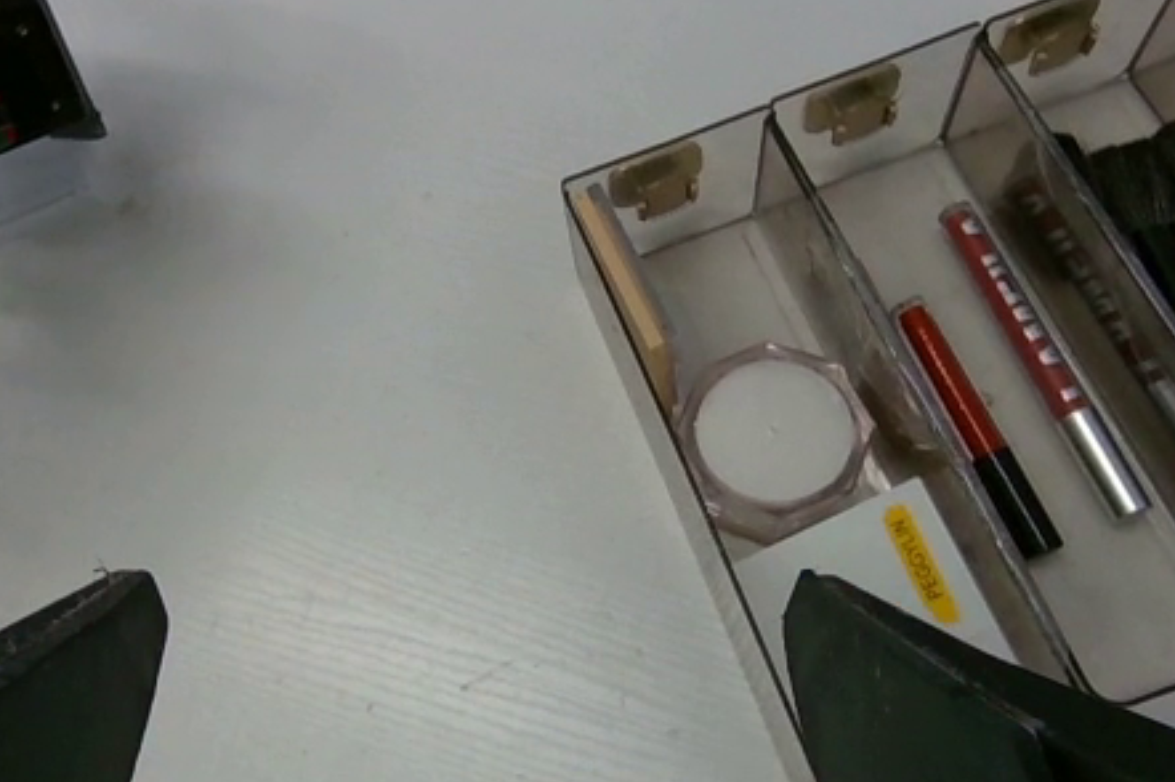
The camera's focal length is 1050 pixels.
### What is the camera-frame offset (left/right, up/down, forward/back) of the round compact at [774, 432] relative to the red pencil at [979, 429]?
7.4 cm left, 0.1 cm down, 0.5 cm back

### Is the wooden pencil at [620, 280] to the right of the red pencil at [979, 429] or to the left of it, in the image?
left

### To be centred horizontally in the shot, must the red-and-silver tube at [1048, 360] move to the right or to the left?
left

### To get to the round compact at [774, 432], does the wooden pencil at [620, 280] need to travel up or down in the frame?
down

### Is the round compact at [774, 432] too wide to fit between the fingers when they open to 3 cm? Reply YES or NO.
YES

